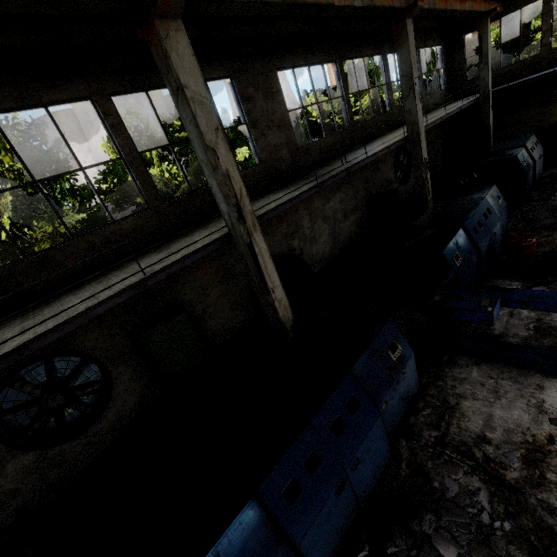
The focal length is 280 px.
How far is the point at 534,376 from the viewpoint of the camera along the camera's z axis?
206 inches

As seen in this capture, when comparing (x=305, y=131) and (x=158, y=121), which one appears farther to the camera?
(x=305, y=131)

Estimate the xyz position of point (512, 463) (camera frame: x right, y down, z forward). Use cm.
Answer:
(353, 279, 421)

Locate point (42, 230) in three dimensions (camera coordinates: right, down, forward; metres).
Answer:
(-9.05, -1.85, 10.66)

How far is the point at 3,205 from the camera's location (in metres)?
9.02

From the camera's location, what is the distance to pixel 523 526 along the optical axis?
3607 mm

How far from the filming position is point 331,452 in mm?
3877

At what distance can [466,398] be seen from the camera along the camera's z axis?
208 inches

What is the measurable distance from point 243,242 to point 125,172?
13297 millimetres

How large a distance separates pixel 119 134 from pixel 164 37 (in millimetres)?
3060

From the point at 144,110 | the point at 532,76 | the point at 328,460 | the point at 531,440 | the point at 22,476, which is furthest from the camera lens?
the point at 144,110

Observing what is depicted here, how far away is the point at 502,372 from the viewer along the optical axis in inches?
217

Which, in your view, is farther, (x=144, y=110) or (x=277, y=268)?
(x=144, y=110)

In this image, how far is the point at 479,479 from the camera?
13.7 ft

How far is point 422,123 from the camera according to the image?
10555 millimetres

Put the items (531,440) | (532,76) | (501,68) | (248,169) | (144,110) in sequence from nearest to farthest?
(531,440) < (248,169) < (532,76) < (501,68) < (144,110)

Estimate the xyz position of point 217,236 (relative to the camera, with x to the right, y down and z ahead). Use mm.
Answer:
(-1311, -902, 5949)

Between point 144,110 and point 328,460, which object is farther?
point 144,110

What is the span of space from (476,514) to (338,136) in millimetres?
12465

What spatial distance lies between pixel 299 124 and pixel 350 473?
24.5 m

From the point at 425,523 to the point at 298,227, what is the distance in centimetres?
900

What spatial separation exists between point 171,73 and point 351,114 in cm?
1012

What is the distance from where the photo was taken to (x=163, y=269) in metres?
5.13
